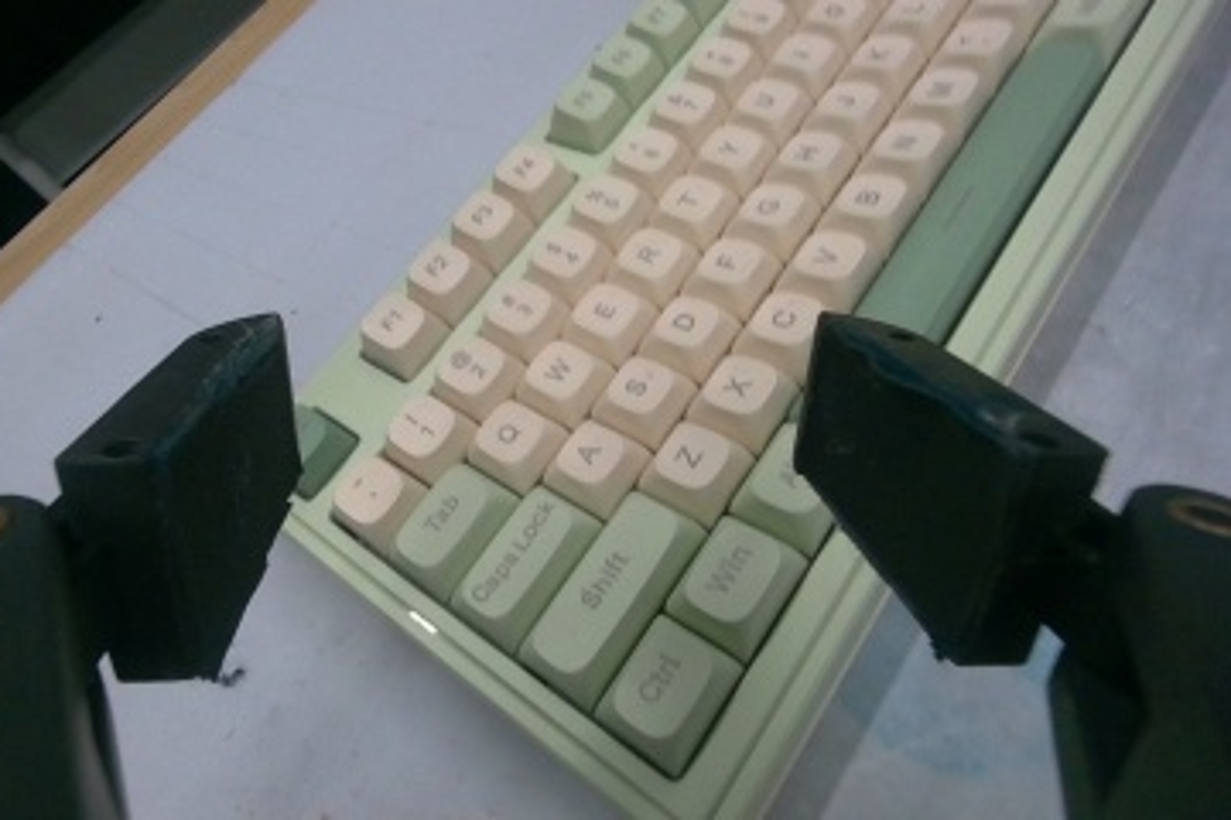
Input: If a laser pointer's dot moved from the green space bar at <935, 268> to the Ctrl key at <678, 674> on a screen displaying this picture, would it travel left or right?
A) right
B) left
Output: B) left
Input: Someone told to hand over the right one of the Ctrl key at <678, 674> and the green space bar at <935, 268>, as seen in this photo, gives the Ctrl key at <678, 674>. Was that wrong?
A) no
B) yes
Output: B) yes
Input: If the photo were flipped upside down, which of the green space bar at <935, 268> or the Ctrl key at <678, 674> would end up nearer the bottom edge?
A) the green space bar
B) the Ctrl key
Output: A) the green space bar
